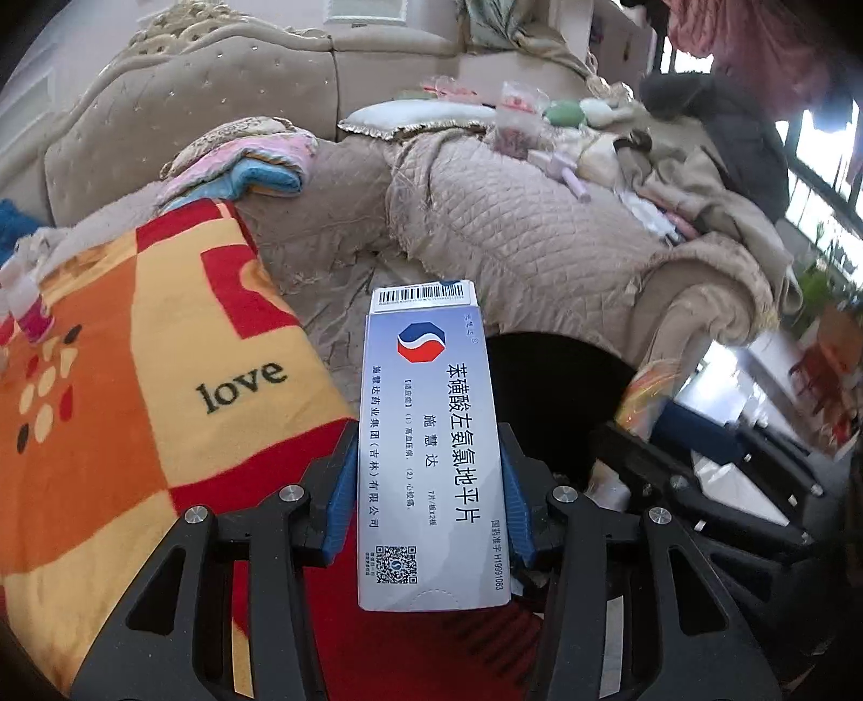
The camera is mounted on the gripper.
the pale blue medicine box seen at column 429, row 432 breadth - 45 millimeters
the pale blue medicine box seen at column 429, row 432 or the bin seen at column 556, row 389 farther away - the bin
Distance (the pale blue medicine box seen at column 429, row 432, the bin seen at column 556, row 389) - 185 millimeters
